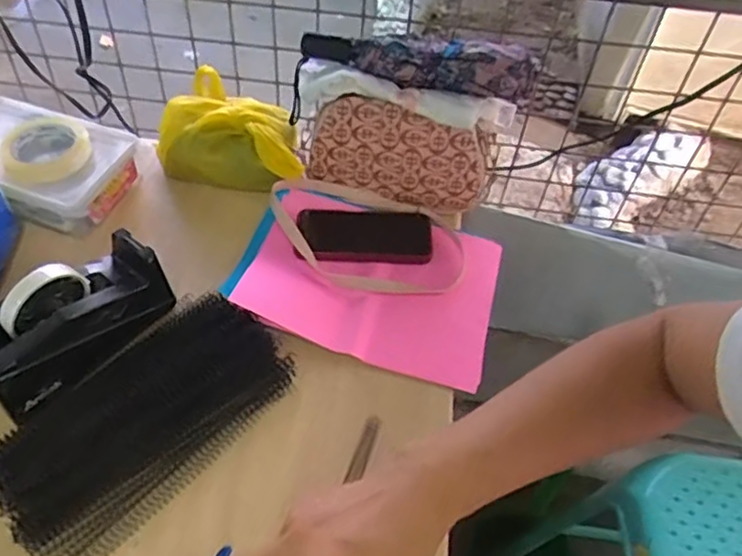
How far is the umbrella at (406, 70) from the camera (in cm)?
72.3
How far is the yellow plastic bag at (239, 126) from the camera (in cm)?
84.2
